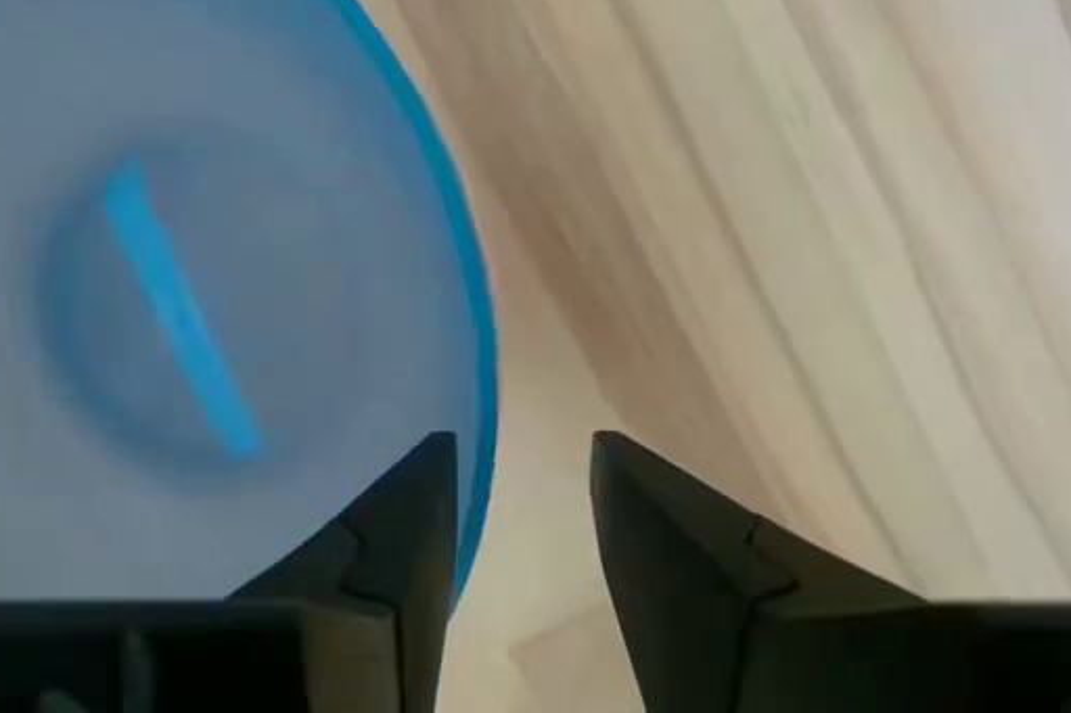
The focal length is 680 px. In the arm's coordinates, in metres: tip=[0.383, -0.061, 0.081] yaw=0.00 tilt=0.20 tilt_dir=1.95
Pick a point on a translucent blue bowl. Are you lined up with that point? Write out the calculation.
Translucent blue bowl: pixel (151, 314)
Where the gripper would land: (532, 355)
Error right in the picture ~ -0.108 m
Error up in the picture ~ 0.011 m
Picture right, in the arm's axes = (cos(yaw), sin(yaw)) = (cos(0.00), sin(0.00)) = (1.000, 0.000)
Picture up, in the arm's axes = (-sin(yaw), cos(yaw)) = (0.000, 1.000)
Move = error right * picture right + error up * picture up = -0.108 * (1.000, 0.000) + 0.011 * (0.000, 1.000) = (-0.108, 0.011) m
Goal = tip + move = (0.383, -0.061) + (-0.108, 0.011) = (0.275, -0.050) m
Distance to move = sqrt((-0.108)**2 + 0.011**2) = 0.109 m
Lined up (within 0.02 m)? 0.109 >= 0.02, so no
